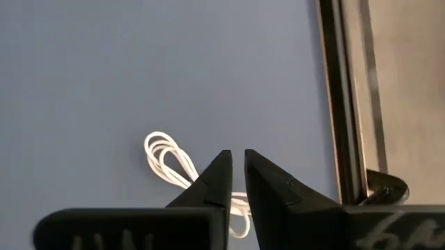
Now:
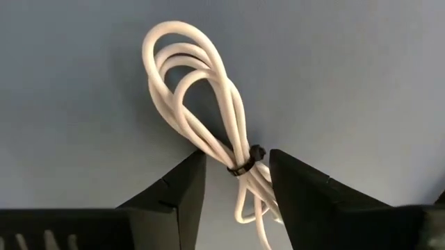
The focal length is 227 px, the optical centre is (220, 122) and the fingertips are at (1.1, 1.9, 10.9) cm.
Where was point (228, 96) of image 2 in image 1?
[181, 156]
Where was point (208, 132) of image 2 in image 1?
[178, 174]
